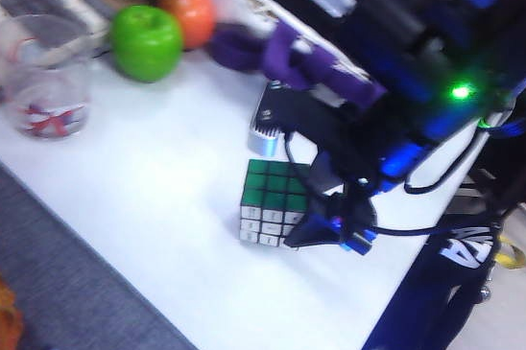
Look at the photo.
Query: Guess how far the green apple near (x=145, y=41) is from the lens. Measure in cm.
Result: That's 46.4 cm.
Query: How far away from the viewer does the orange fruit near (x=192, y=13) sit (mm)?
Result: Close to 523 mm.
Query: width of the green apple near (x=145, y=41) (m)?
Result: I'd put it at 0.077 m.
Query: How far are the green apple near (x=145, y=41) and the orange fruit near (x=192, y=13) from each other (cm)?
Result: 8.9 cm or so.
